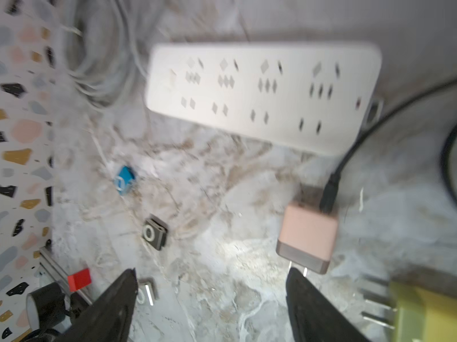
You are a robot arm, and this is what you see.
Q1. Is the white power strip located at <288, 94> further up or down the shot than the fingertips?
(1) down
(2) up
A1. 2

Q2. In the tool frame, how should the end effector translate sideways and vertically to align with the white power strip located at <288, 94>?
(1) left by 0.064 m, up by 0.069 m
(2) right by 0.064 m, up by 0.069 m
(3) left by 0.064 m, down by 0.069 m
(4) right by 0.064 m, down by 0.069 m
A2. 2

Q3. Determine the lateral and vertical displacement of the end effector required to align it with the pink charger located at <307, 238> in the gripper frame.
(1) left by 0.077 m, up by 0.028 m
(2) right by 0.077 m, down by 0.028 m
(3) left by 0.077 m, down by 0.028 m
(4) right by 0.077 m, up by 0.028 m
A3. 2

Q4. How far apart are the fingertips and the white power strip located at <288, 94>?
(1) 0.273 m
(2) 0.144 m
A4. 2

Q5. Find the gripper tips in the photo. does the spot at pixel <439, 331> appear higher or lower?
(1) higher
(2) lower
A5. 2

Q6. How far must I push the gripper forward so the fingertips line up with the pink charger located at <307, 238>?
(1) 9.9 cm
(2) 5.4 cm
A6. 2

